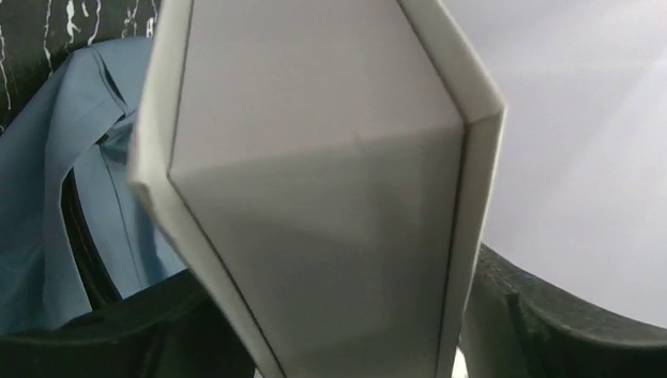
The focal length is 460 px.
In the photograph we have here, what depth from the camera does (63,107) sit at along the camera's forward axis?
324 millimetres

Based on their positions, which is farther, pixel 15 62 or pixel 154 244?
pixel 154 244

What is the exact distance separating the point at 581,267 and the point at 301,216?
2.484ft

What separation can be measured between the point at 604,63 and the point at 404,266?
2.766 ft

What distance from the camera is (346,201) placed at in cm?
6.2

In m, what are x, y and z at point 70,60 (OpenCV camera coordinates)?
(-0.205, -0.100, 0.372)

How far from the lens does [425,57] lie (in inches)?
2.49

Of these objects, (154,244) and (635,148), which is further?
(635,148)

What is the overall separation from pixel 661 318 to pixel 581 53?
44.7cm

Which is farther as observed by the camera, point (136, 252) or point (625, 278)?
point (625, 278)

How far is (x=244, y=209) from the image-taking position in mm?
61

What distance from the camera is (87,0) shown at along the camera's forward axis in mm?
409

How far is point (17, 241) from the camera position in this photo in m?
0.291

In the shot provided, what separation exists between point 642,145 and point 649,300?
24.5cm

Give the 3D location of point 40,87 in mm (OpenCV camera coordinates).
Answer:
(-215, -75, 353)

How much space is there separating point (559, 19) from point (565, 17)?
1.1 centimetres

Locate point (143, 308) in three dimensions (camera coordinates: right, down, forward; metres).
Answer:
(-0.033, 0.021, 0.084)

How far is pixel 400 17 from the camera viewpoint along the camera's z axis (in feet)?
0.226

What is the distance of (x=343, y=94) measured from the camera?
0.061 metres

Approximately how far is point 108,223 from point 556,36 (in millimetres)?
756

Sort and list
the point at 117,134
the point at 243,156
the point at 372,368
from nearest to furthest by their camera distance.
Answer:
the point at 243,156 → the point at 372,368 → the point at 117,134

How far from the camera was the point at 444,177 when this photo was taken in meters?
0.061

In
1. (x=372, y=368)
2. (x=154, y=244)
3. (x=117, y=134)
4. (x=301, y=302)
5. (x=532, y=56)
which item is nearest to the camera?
(x=301, y=302)
